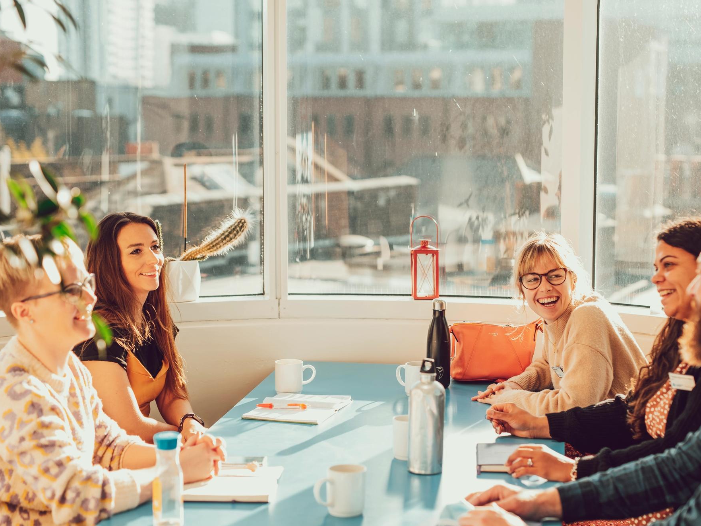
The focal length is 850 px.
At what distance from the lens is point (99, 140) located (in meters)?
3.47

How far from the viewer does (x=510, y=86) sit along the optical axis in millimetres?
3682

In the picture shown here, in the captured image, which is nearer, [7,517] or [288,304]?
[7,517]

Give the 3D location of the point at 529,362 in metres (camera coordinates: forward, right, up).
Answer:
(3.14, 0.67, -0.37)

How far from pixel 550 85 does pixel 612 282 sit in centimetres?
88

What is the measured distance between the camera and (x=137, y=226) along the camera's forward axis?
2843 mm

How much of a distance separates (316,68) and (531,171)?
1045 millimetres

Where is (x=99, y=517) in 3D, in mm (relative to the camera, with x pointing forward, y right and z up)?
(1679, -489, -496)

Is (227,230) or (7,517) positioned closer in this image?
(7,517)

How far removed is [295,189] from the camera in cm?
382

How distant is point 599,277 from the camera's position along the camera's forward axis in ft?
11.5

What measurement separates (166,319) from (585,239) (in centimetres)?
170

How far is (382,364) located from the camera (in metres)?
3.44

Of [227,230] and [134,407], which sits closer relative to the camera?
[134,407]

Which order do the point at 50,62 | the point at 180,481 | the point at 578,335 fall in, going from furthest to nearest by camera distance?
the point at 50,62, the point at 578,335, the point at 180,481

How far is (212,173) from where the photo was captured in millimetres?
3706

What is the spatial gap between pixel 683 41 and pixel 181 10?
2.02 meters

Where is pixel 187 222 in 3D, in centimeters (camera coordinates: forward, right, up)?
(367, -69, 17)

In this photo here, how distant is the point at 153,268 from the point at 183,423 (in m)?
0.51

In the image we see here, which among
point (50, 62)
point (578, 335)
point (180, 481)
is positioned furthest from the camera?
point (50, 62)

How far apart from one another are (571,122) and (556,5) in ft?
1.74

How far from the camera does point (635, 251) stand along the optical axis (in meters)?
3.39

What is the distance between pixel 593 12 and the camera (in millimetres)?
3443
